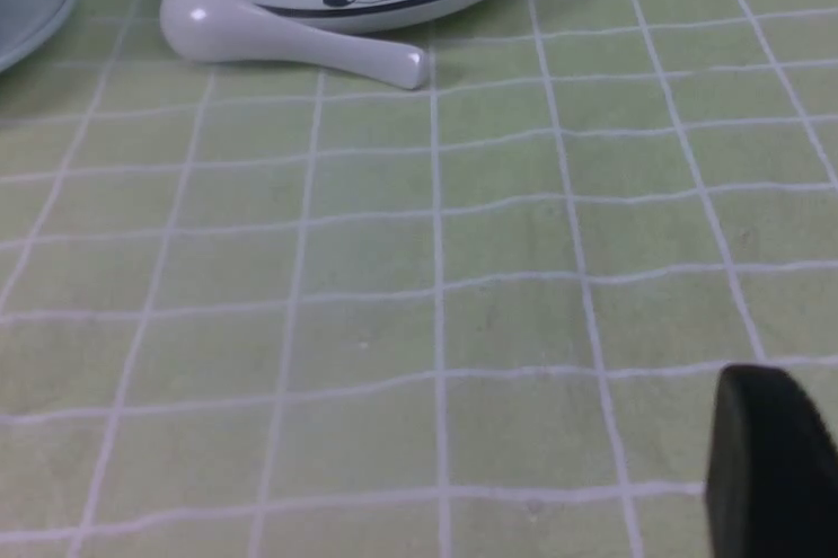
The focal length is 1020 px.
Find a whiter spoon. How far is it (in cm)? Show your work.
Position in the image: (219, 29)
Edge pixels: (160, 6), (410, 89)
Span in pixels = sqrt((410 - 160)**2 + (89 - 6)**2) = 263 px
True span ~ 12.0 cm
Distance = focal length * true span / span in pixels = 1020 * 12.0 / 263 = 46.5 cm
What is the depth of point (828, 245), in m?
0.343
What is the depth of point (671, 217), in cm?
35.9
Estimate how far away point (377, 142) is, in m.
0.404
